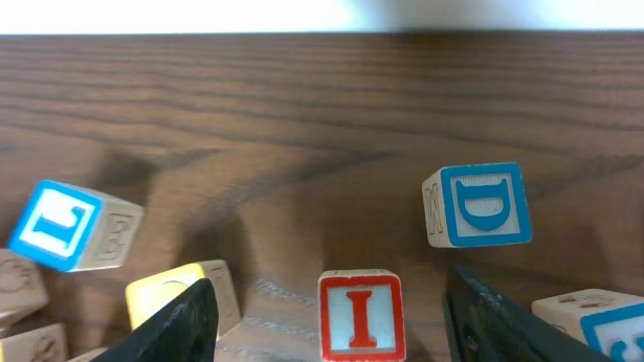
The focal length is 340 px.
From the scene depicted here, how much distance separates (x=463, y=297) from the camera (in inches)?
3.23

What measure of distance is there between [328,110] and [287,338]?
0.109 meters

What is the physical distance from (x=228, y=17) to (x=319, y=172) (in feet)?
0.302

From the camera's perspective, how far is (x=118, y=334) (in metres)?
0.153

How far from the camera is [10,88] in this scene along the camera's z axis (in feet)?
0.600

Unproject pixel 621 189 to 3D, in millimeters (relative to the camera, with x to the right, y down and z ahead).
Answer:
(139, 4, 157)

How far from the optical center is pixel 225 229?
0.161 meters

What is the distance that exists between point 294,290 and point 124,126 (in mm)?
122

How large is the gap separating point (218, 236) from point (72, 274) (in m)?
0.072

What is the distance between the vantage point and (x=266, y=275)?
0.156 meters

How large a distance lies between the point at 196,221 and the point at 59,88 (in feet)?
0.359

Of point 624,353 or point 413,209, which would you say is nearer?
point 624,353

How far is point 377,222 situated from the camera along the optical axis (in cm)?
15.9

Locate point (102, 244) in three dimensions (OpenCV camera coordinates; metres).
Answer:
(-0.094, 0.027, 0.144)

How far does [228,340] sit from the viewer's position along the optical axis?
0.151 meters

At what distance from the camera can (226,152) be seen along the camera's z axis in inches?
6.68

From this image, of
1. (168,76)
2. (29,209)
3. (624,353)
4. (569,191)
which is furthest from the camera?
(168,76)

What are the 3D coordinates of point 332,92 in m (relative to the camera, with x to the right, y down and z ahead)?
(0.005, -0.045, 0.174)

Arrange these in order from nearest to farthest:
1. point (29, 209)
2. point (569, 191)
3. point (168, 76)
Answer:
point (29, 209), point (569, 191), point (168, 76)

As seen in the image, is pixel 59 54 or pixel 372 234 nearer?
pixel 372 234

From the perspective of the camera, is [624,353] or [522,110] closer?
[624,353]

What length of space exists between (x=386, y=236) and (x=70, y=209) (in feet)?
0.441

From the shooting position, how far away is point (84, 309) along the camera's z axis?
6.16 inches
